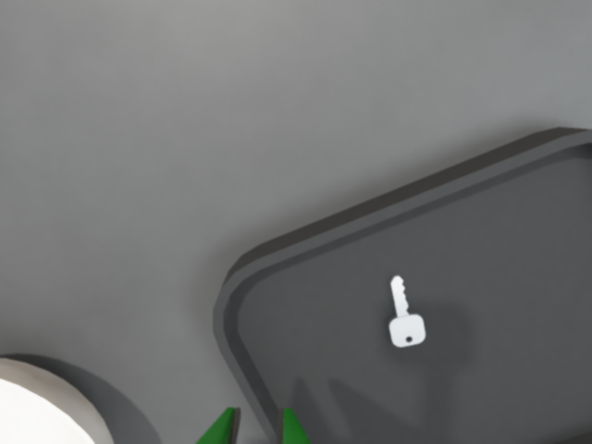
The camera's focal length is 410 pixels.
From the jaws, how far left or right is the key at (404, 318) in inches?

Right 2.8in

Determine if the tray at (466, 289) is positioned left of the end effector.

Nope

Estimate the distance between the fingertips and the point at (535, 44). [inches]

7.8in

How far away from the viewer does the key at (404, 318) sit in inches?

8.8in

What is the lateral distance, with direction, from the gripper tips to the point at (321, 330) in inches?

Right 1.0in

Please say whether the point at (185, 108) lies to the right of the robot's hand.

Nope

